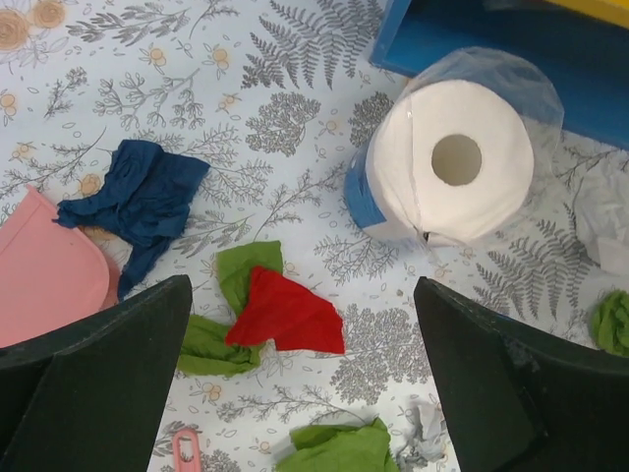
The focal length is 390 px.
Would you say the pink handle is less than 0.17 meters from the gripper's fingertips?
no
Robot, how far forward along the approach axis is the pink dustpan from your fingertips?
0.104 meters
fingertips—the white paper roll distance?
0.160 meters
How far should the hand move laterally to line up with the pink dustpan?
left: 0.218 meters
